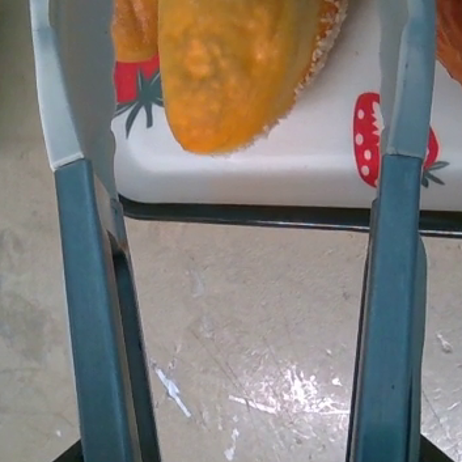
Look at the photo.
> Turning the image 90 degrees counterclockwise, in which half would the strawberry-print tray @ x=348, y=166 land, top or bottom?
Top
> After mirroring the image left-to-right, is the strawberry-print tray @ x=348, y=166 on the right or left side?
Left
